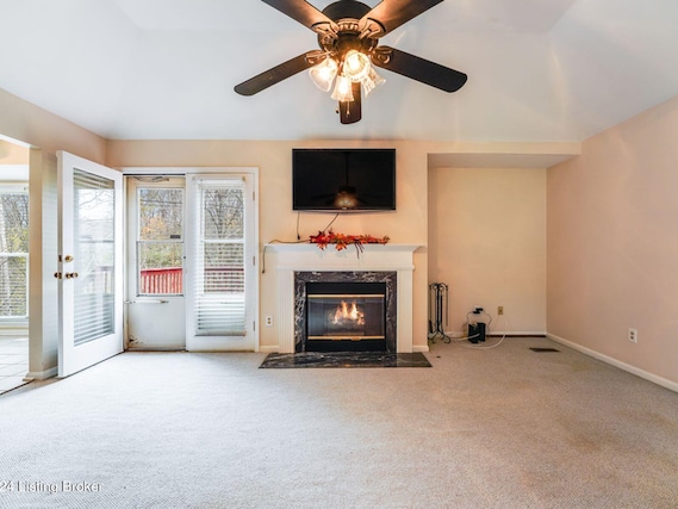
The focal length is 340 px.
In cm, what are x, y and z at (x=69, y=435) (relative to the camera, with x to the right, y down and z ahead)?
(-176, 119, 227)

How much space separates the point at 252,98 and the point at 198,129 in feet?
2.71

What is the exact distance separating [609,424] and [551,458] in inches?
28.8

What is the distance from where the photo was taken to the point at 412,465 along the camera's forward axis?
6.11 feet

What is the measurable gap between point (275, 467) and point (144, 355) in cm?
283

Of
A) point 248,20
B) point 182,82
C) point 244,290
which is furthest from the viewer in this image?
point 244,290

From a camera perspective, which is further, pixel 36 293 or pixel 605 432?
pixel 36 293

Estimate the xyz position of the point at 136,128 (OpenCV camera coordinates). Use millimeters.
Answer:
(-2301, -1442, 3922)

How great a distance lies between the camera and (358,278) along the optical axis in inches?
156

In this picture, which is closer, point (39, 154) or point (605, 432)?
point (605, 432)

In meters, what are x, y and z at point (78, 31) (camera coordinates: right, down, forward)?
(-2.04, -1.75, 2.72)

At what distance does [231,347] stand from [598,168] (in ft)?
15.4

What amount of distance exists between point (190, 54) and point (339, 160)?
5.70 feet

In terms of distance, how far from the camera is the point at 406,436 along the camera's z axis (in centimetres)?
215

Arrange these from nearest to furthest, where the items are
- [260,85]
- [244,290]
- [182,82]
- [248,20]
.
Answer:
[260,85] < [248,20] < [182,82] < [244,290]

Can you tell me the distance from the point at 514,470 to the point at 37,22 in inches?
170

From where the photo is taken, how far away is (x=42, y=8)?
247 cm

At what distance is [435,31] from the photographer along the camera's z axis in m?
2.87

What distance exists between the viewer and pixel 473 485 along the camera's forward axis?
1.70 m

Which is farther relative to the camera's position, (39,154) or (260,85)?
(39,154)

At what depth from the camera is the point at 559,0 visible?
97.5 inches

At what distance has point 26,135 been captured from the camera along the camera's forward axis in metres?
3.07

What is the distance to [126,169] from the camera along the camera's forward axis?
13.4 feet
